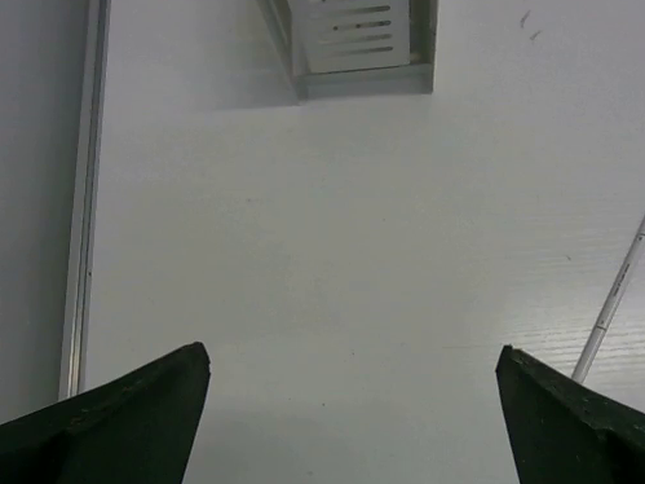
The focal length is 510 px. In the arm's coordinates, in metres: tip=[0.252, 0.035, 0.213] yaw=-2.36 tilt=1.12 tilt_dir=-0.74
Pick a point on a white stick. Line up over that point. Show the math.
White stick: pixel (623, 277)
Going straight down, the gripper lands at: (398, 392)
Gap right in the picture ≈ 0.159 m
Gap up in the picture ≈ 0.075 m
Picture right, in the arm's axes = (cos(yaw), sin(yaw)) = (cos(-2.36), sin(-2.36)) = (-0.710, -0.704)
Picture up, in the arm's axes = (-sin(yaw), cos(yaw)) = (0.704, -0.710)
Move = gap right × picture right + gap up × picture up = 0.159 × (-0.710, -0.704) + 0.075 × (0.704, -0.710) = (-0.060, -0.165) m
Target = tip + move = (0.252, 0.035) + (-0.060, -0.165) = (0.192, -0.130) m
Length of the move = √((-0.060)² + (-0.165)²) = 0.176 m
Lined up already (within 0.02 m)? 0.176 ≥ 0.02, so no
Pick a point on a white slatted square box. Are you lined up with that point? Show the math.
White slatted square box: pixel (350, 22)
Going straight down, the gripper lands at: (398, 392)
Gap right in the picture ≈ -0.019 m
Gap up in the picture ≈ 0.223 m
Picture right, in the arm's axes = (cos(yaw), sin(yaw)) = (cos(-2.36), sin(-2.36)) = (-0.710, -0.704)
Picture up, in the arm's axes = (-sin(yaw), cos(yaw)) = (0.704, -0.710)
Move = gap right × picture right + gap up × picture up = -0.019 × (-0.710, -0.704) + 0.223 × (0.704, -0.710) = (0.170, -0.145) m
Target = tip + move = (0.252, 0.035) + (0.170, -0.145) = (0.422, -0.110) m
Length of the move = √(0.170² + (-0.145)²) = 0.223 m
Lined up (within 0.02 m)? 0.223 ≥ 0.02, so no
